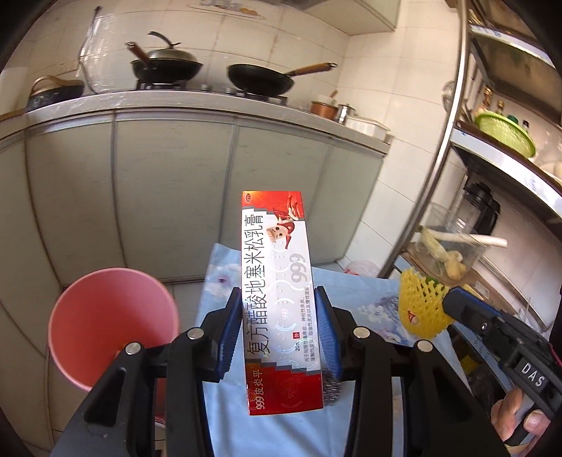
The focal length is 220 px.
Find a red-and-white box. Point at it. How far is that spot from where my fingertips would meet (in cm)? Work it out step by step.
Where the fingertips would meet: pixel (279, 295), depth ≈ 13.1 cm
Red-and-white box: pixel (281, 349), depth ≈ 9.9 cm
Forward = object depth - fingertip depth = 9.9 - 13.1 = -3.2 cm
Right of the fingertips ≈ 0.1 cm
Down from the fingertips ≈ 2.1 cm
Distance = √(forward² + right² + down²) = √((-3.2)² + 0.1² + 2.1²) = 3.8 cm
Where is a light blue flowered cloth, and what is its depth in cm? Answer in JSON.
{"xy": [379, 311], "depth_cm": 38.3}
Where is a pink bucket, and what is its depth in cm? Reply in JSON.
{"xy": [110, 308], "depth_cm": 29.9}
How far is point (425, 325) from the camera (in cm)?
13.5
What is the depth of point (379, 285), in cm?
43.3
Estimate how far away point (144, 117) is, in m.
0.467
